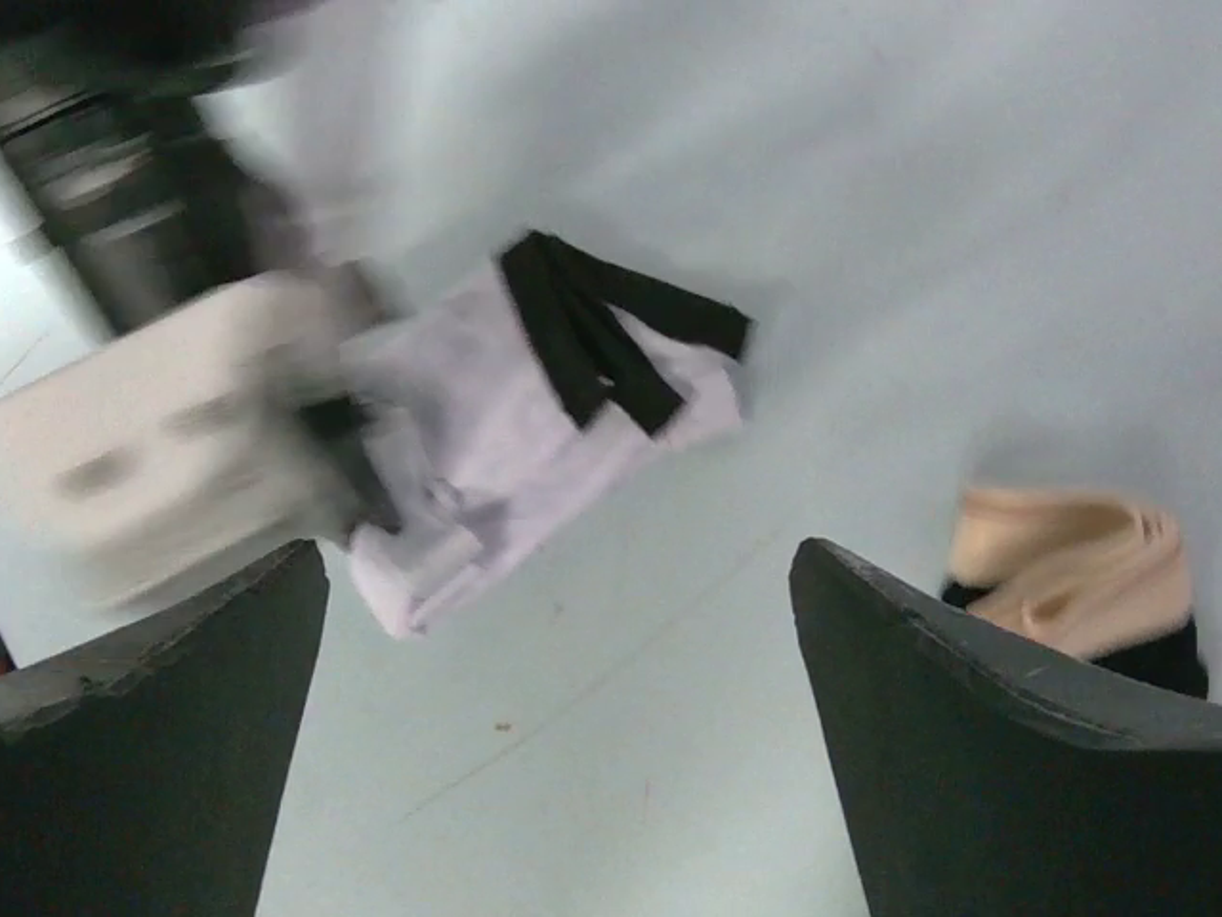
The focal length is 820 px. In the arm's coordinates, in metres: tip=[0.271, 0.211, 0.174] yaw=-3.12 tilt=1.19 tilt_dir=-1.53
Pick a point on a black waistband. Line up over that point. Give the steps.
Black waistband: pixel (568, 287)
Spot straight below the gripper: (579, 638)
Offset right in the picture ≈ -0.003 m
Offset up in the picture ≈ 0.133 m
Picture right, in the arm's axes = (cos(yaw), sin(yaw)) = (cos(-3.12), sin(-3.12)) = (-1.000, -0.022)
Picture up, in the arm's axes = (-sin(yaw), cos(yaw)) = (0.022, -1.000)
Move = offset right × picture right + offset up × picture up = -0.003 × (-1.000, -0.022) + 0.133 × (0.022, -1.000) = (0.006, -0.133) m
Goal = tip + move = (0.271, 0.211) + (0.006, -0.133) = (0.277, 0.078) m
Distance to move = √(0.006² + (-0.133)²) = 0.133 m
Lined up to begin with (within 0.02 m)? 0.133 ≥ 0.02, so no
